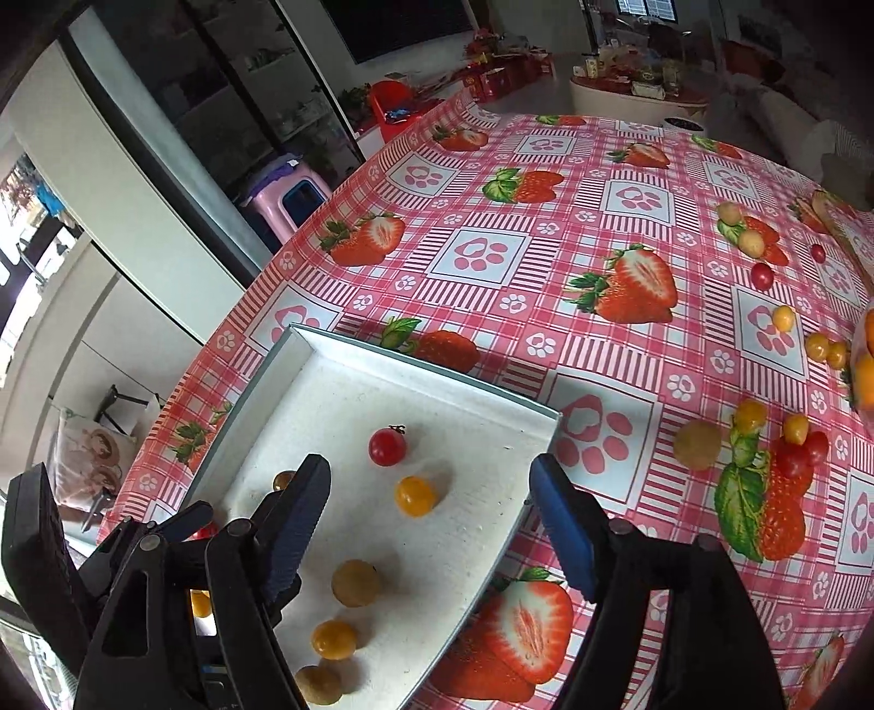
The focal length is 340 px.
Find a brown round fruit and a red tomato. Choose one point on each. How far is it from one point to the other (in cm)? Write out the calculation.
Brown round fruit: pixel (356, 585), depth ≈ 14.0 cm
Red tomato: pixel (387, 447), depth ≈ 18.2 cm
Offset across the image ≈ 6.6 cm
Depth offset = 18.2 − 14.0 = 4.2 cm
Straight-line distance = √(offset across the image² + depth offset²) = √(6.6² + 4.2²) = 7.8 cm
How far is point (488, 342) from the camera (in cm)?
22.1
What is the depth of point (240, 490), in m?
0.22
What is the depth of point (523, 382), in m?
0.20
